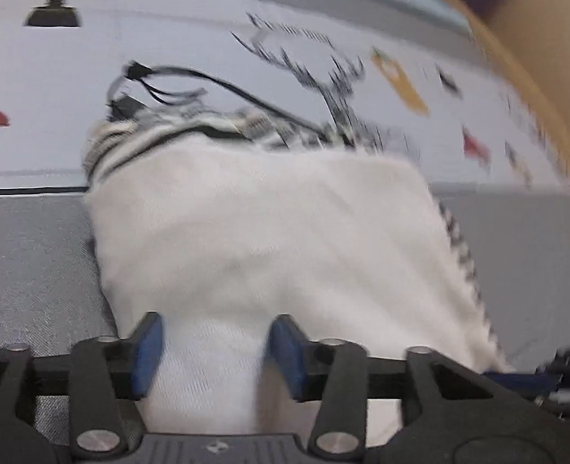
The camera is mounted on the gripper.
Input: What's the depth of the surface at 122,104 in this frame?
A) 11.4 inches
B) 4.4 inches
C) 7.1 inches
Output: A
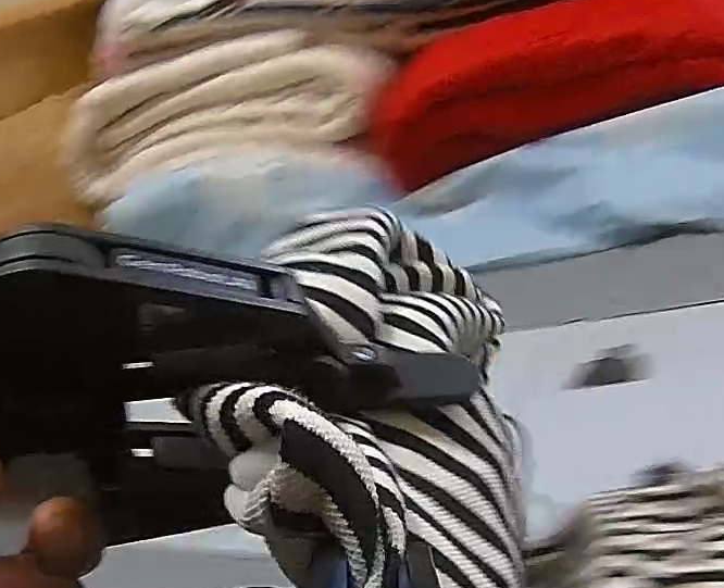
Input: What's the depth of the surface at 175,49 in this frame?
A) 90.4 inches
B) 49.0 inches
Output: B
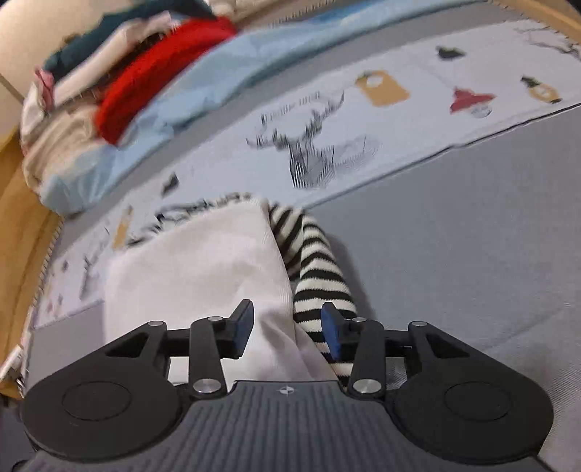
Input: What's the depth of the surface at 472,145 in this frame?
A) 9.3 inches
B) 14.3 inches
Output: A
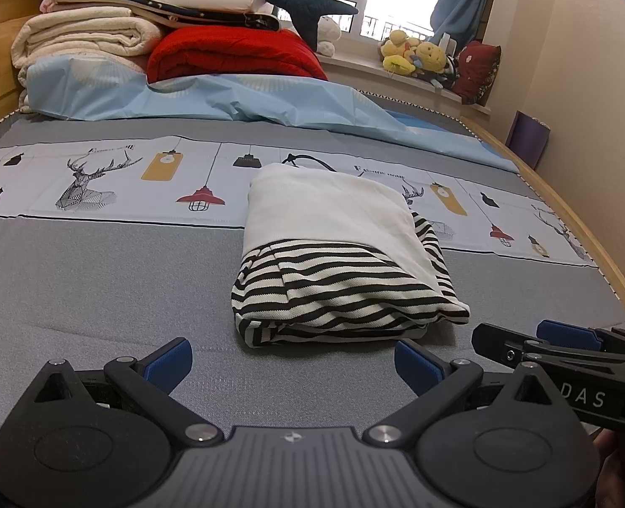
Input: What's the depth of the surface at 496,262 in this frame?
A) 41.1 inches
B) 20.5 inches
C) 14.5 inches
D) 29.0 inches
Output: B
